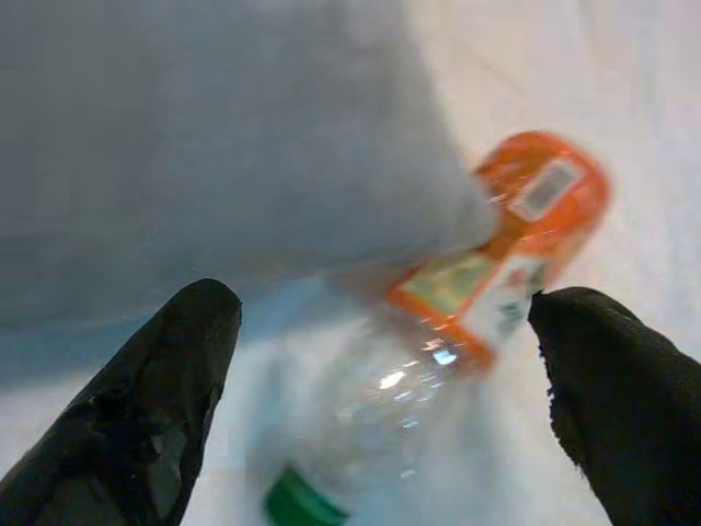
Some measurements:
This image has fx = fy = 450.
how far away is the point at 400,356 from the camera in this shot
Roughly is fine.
0.19 m
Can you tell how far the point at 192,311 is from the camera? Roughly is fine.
0.08 m
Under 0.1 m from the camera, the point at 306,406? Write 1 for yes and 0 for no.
0
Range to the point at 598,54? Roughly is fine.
0.26 m
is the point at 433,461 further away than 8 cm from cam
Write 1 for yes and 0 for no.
1
